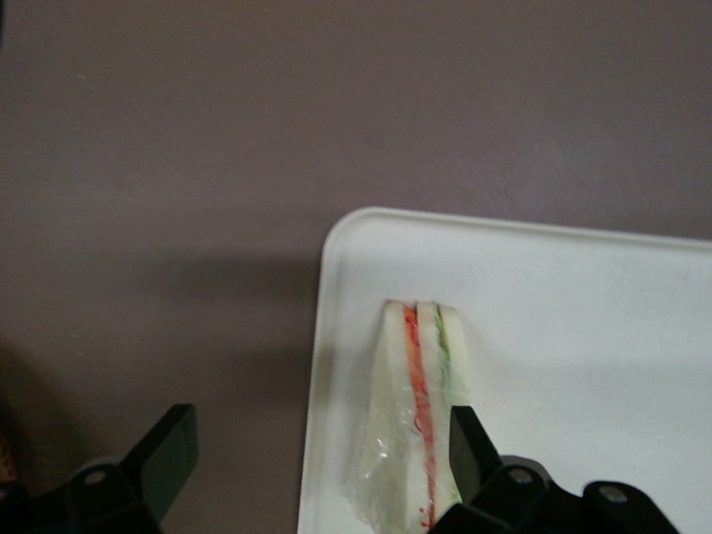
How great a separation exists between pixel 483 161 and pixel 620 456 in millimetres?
217

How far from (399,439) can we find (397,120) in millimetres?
198

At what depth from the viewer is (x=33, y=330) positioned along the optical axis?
320mm

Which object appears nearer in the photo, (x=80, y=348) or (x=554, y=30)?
(x=554, y=30)

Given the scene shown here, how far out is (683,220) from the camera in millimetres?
270

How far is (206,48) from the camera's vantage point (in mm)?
287

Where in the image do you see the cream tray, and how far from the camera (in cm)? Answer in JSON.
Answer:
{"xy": [579, 312], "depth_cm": 28.0}

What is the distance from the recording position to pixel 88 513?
0.299ft

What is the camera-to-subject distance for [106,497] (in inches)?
3.79

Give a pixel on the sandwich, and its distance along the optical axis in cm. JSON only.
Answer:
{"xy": [407, 423], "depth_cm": 25.0}

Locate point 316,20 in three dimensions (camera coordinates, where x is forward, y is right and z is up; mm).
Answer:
(279, -28, 164)

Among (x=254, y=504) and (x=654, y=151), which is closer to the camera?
(x=654, y=151)

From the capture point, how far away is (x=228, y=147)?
292mm

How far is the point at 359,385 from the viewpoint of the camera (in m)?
0.299

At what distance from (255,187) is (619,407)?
0.285 m

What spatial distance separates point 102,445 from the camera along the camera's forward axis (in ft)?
1.066

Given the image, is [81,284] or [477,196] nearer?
[477,196]

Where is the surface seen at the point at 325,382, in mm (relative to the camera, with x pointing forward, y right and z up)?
(300, -23, -76)

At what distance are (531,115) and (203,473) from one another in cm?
34.0
